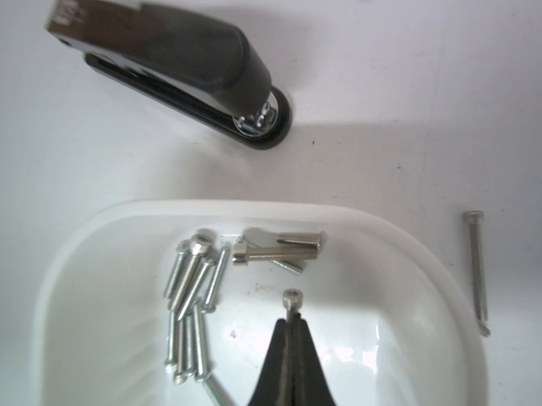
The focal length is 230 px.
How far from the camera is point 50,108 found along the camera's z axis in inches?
7.15

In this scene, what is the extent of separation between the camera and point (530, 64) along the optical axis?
0.376 feet

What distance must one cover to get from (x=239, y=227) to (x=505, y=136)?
0.158 metres

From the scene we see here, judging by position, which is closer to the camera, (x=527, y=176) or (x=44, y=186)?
(x=527, y=176)

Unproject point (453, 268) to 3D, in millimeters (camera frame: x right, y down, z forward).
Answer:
(101, 34, 120)

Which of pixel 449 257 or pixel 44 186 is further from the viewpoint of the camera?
pixel 44 186

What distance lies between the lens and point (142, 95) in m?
0.165

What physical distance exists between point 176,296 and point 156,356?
40 mm

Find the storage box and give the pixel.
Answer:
[205, 205]

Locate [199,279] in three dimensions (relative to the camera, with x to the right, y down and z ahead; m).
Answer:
(-0.044, 0.045, 0.146)

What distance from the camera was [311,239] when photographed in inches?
5.24

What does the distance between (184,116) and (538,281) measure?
8.85 inches

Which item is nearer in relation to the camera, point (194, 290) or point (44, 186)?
point (194, 290)

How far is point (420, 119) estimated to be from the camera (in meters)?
0.126

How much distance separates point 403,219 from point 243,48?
114 millimetres

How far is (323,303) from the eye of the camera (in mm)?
134

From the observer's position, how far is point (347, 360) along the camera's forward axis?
0.130 m

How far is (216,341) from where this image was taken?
0.485ft
